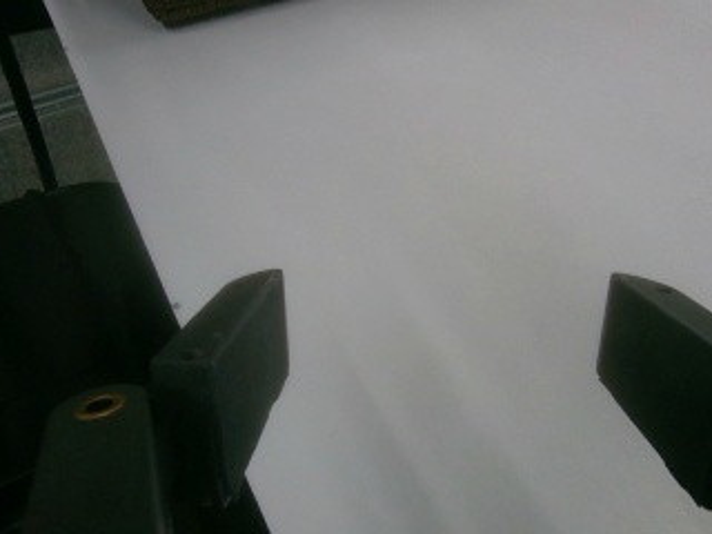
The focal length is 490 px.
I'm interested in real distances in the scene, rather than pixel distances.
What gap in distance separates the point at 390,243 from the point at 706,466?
169 mm

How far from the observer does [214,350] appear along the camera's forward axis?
0.071 metres

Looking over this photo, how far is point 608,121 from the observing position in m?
0.272

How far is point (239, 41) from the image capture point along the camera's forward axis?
0.310 m

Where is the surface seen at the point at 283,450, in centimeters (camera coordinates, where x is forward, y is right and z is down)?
(18.0, -2.6, 6.7)

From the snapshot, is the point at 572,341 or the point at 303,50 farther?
the point at 303,50

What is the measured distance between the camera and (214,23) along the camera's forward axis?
31.9 cm

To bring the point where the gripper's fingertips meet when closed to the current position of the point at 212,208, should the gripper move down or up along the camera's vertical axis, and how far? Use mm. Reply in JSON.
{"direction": "up", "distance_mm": 35}

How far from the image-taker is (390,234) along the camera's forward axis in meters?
0.230

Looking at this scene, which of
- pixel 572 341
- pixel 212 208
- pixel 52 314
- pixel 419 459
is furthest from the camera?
pixel 52 314

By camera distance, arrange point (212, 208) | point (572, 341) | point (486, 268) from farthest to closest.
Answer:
1. point (212, 208)
2. point (486, 268)
3. point (572, 341)

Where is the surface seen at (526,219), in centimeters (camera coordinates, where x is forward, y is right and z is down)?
(23.5, 8.5, -2.4)

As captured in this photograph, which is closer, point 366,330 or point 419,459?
point 419,459

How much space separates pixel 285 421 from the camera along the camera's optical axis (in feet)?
0.609

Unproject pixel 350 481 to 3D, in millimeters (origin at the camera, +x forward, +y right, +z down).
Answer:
(173, -2, 77)

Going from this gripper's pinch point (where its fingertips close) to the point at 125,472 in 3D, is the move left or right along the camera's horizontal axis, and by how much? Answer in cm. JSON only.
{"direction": "left", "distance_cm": 4.5}

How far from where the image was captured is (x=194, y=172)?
0.827 feet

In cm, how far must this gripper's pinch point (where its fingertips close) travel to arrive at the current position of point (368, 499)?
9.7

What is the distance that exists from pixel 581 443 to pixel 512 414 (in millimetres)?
28

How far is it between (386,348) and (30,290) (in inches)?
9.10

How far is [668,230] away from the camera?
0.230 meters

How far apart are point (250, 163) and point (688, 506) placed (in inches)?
9.53

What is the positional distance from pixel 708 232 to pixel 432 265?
144mm

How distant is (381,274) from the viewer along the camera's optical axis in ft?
0.718

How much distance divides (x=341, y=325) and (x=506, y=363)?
0.070 m

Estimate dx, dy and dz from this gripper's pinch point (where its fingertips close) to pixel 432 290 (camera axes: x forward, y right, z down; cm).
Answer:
(10.3, 1.5, 0.4)

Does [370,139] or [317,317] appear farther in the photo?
[370,139]
